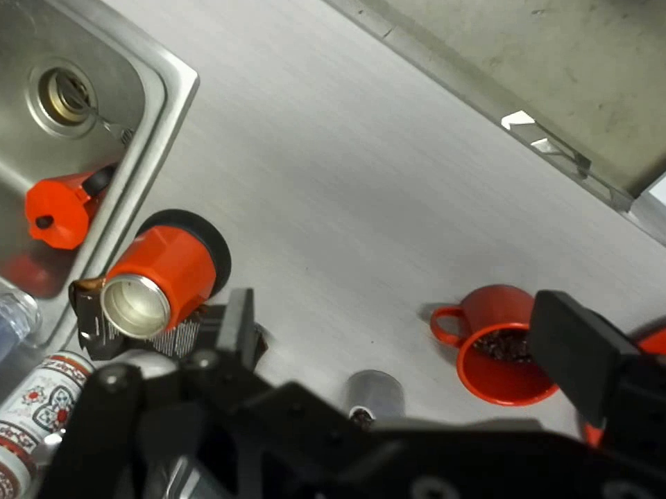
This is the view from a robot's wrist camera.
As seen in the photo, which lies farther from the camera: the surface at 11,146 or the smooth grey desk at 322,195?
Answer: surface at 11,146
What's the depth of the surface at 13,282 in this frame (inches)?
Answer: 25.7
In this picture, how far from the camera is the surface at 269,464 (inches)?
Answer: 3.7
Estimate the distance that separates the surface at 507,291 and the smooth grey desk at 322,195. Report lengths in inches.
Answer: 8.0
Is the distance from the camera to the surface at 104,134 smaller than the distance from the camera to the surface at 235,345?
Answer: nope
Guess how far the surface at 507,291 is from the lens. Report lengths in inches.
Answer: 19.9
